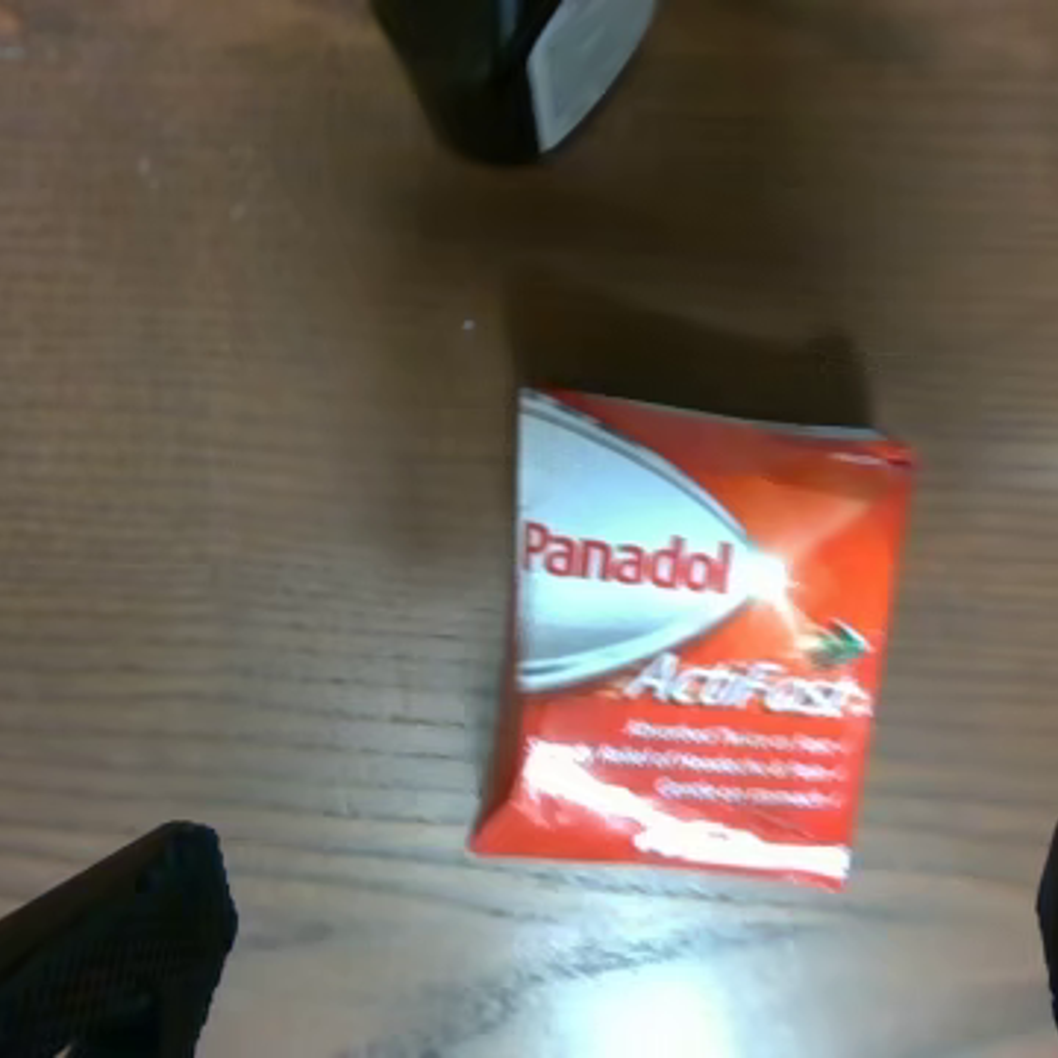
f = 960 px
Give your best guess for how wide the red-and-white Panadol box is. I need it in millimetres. 64 mm
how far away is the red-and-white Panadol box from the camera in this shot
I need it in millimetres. 163 mm
